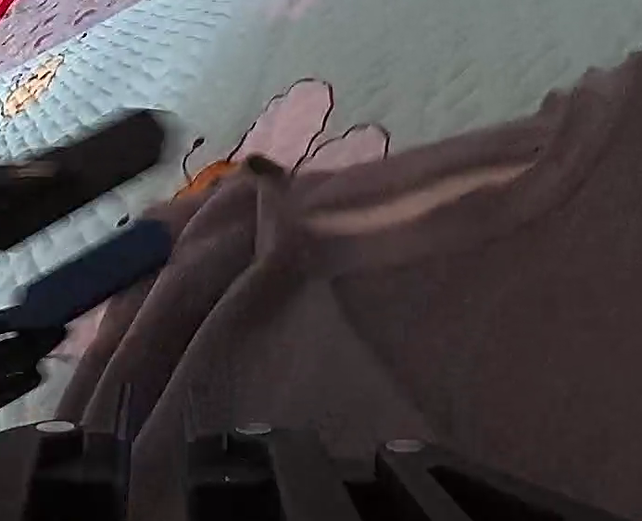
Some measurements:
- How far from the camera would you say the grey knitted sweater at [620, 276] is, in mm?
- 188 millimeters
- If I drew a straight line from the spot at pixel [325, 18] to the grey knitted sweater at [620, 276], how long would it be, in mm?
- 323 millimeters
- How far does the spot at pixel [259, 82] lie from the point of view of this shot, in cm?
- 42.8 centimeters
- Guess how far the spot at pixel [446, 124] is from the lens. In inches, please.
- 11.9 inches
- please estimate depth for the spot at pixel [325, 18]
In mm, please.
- 453 millimeters
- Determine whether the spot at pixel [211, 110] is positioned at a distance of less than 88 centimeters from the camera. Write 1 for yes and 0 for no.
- 1
